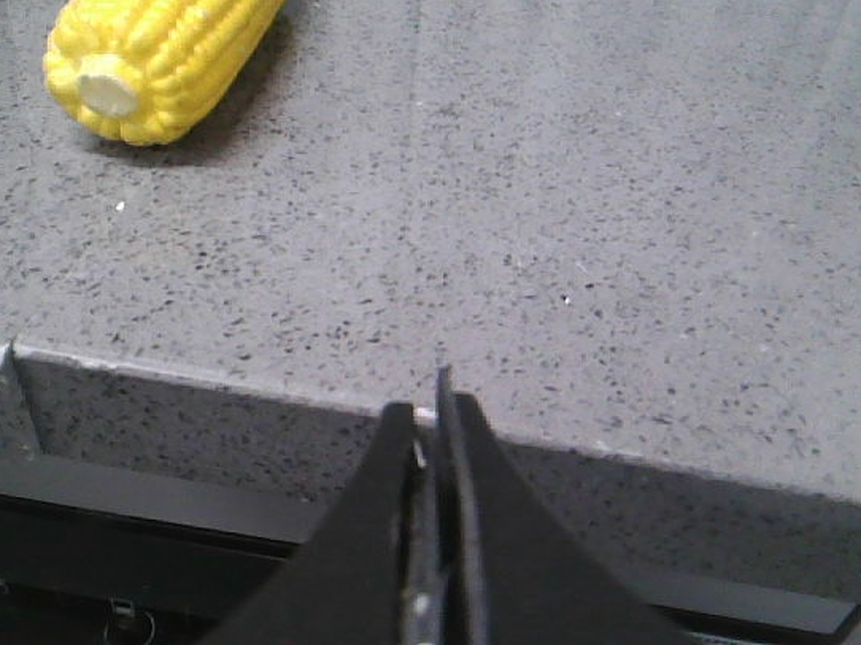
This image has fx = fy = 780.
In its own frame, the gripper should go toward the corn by 8 centimeters to the left and 5 centimeters up.
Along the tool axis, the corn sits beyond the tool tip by 14 centimeters.
